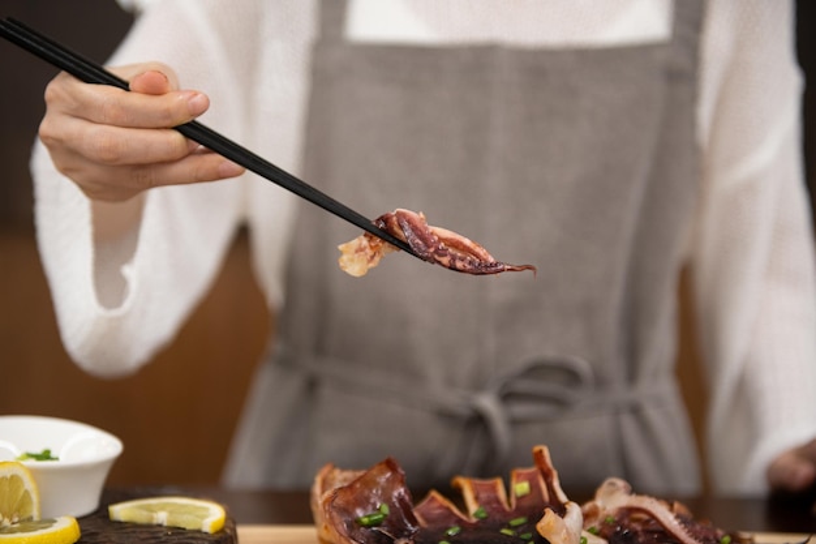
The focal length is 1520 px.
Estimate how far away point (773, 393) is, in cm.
98.2
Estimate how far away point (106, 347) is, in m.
0.819
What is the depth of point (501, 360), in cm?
97.4
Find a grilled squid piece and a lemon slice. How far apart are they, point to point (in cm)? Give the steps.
Grilled squid piece: at (421, 245), depth: about 65.8 cm
Lemon slice: at (171, 513), depth: about 68.3 cm
Difference across the image: about 16.4 cm
Depth difference = 68.3 - 65.8 = 2.5 cm
Distance = sqrt(difference across the image^2 + depth difference^2) = sqrt(16.4^2 + 2.5^2) = 16.6 cm
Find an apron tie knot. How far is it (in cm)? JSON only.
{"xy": [527, 398], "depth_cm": 96.6}
